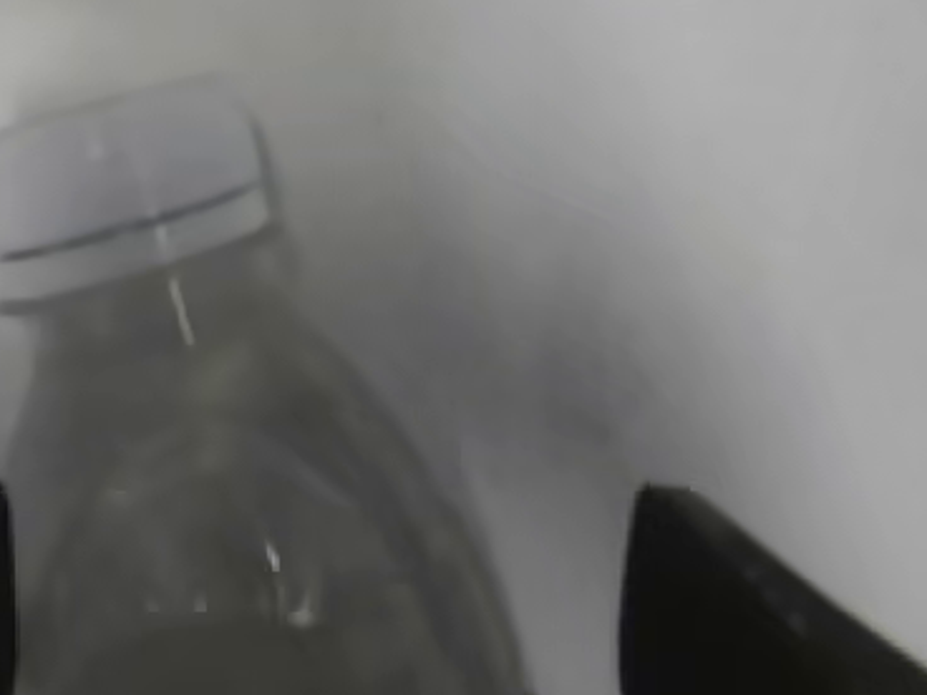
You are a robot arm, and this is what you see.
<question>What's the along-axis gap between the gripper tips and the bottle located at column 235, row 691? Roughly is fine.</question>
<answer>roughly 3 centimetres</answer>
<question>Sideways, where's the bottle located at column 235, row 691 compared to the fingertips? Roughly is fine.</question>
<answer>1 centimetre to the left</answer>
<question>What is the up/down distance the TCP must travel in the tool frame to align with the bottle located at column 235, row 691? Roughly is fine.</question>
<answer>3 centimetres down</answer>
